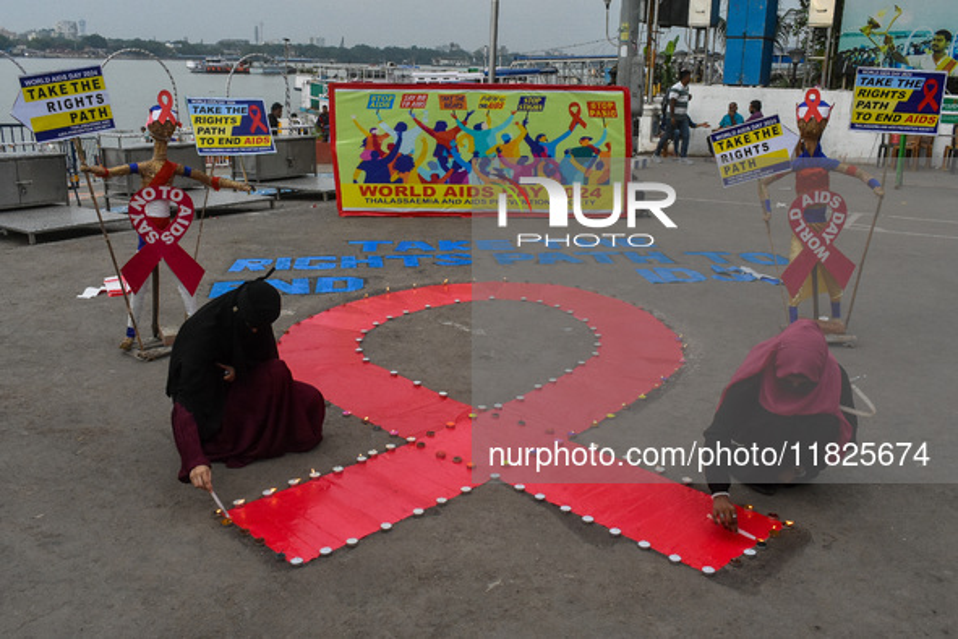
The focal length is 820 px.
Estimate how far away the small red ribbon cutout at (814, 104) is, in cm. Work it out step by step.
Endpoints: (818, 89), (816, 121)
Real span ≈ 30.5 cm
Span in pixels = √((818 - 816)² + (121 - 89)²) = 32 px
Distance from the camera = focal length · real span / span in pixels = 820 · 30.5 / 32 = 781.6 cm
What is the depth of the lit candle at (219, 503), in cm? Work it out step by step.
Endpoints: (211, 491), (230, 519)
Real span ≈ 20.0 cm
Span in pixels = √((230 - 211)² + (519 - 491)²) = 34 px
Distance from the camera = focal length · real span / span in pixels = 820 · 20.0 / 34 = 482.4 cm
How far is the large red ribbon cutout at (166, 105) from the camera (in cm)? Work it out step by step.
Endpoints: (163, 89), (163, 123)
Real span ≈ 32.2 cm
Span in pixels = 123 - 89 = 34 px
Distance from the camera = focal length · real span / span in pixels = 820 · 32.2 / 34 = 776.6 cm
